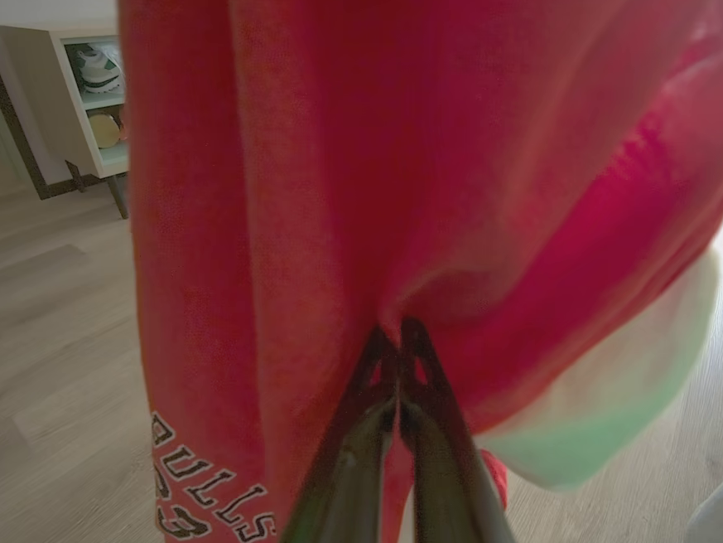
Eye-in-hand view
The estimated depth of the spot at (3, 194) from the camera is 58.4 inches.
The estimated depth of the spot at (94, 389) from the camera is 30.2 inches.
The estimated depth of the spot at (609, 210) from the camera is 3.8 inches.
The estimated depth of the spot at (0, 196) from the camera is 58.0 inches.
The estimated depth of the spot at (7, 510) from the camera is 23.1 inches.
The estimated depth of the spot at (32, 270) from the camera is 43.5 inches.
